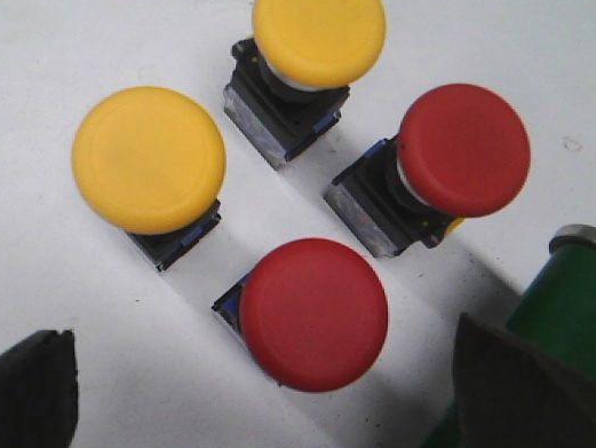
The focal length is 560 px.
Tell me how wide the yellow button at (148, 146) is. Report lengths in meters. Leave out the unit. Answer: 0.038
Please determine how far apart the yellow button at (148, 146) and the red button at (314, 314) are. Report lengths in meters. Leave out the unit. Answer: 0.059
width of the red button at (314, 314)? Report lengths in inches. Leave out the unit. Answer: 1.5
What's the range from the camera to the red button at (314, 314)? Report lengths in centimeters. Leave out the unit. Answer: 14.0
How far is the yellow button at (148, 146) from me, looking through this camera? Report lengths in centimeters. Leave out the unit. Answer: 14.1
